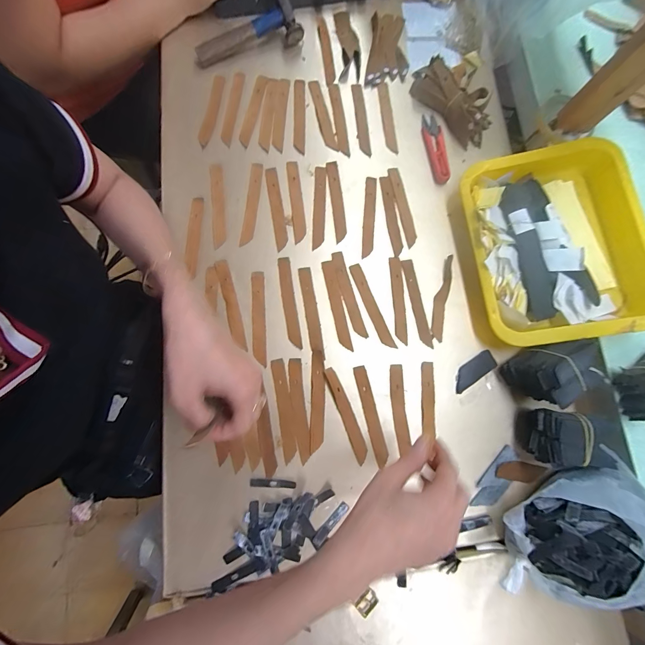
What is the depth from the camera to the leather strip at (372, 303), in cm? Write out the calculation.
Opposite edges: (352, 265), (390, 347)
Real size across the view ~ 12.2 cm
Apparent size = sqrt((390 - 352)**2 + (347 - 265)**2) = 90 px
Focal length ~ 310 px
Depth = focal length * real size / apparent size = 310 * 12.2 / 90 = 42.0 cm
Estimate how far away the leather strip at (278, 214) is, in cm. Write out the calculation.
Opposite edges: (270, 168), (283, 248)
Real size across the view ~ 11.5 cm
Apparent size = sqrt((283 - 270)**2 + (248 - 168)**2) = 81 px
Depth = focal length * real size / apparent size = 310 * 11.5 / 81 = 44.0 cm
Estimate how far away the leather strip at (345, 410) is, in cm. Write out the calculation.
Opposite edges: (328, 368), (364, 461)
Real size across the view ~ 12.4 cm
Apparent size = sqrt((364 - 328)**2 + (461 - 368)**2) = 100 px
Depth = focal length * real size / apparent size = 310 * 12.4 / 100 = 38.4 cm
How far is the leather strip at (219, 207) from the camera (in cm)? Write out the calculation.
Opposite edges: (216, 164), (220, 247)
Real size across the view ~ 11.6 cm
Apparent size = sqrt((220 - 216)**2 + (247 - 164)**2) = 83 px
Depth = focal length * real size / apparent size = 310 * 11.6 / 83 = 43.3 cm
